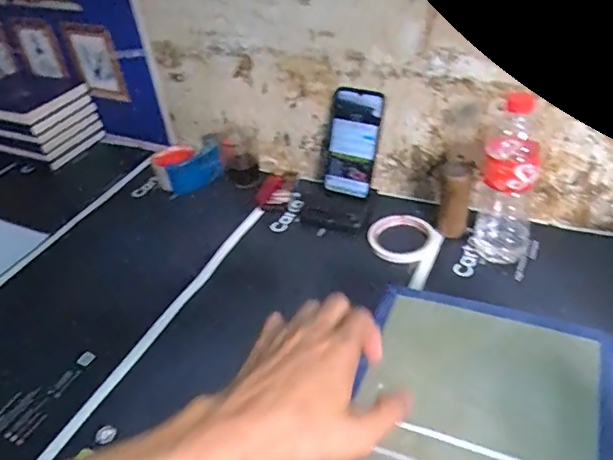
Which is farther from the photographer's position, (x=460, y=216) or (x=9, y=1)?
(x=9, y=1)

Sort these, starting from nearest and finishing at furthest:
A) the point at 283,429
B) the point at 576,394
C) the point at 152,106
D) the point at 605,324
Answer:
the point at 283,429
the point at 576,394
the point at 605,324
the point at 152,106

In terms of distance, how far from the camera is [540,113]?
70.7 centimetres

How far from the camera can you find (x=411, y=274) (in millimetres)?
727

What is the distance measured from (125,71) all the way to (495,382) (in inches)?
41.54

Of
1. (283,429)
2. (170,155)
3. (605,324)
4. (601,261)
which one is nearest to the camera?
(283,429)

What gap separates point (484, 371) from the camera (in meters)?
0.443

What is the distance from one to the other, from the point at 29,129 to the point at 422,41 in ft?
2.698

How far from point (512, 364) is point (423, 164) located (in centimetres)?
46.8

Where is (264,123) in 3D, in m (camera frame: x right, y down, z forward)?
(-0.081, -0.203, 0.974)

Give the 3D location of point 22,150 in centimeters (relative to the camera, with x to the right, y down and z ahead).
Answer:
(-61.8, -17.2, 110.8)

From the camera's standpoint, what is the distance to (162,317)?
27.34 inches

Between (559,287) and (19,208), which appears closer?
(559,287)

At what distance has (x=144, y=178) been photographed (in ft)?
3.338

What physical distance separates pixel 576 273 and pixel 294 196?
460mm

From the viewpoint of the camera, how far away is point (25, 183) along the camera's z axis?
3.724 ft

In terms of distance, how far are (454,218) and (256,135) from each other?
1.414ft

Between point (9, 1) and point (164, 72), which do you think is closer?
point (164, 72)

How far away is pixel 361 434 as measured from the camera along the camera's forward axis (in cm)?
30.9

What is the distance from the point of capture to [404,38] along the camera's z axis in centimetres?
75.4

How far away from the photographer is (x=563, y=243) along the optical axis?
745mm

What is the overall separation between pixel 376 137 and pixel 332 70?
0.137m

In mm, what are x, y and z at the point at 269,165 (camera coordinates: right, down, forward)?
(-74, -128, 1018)
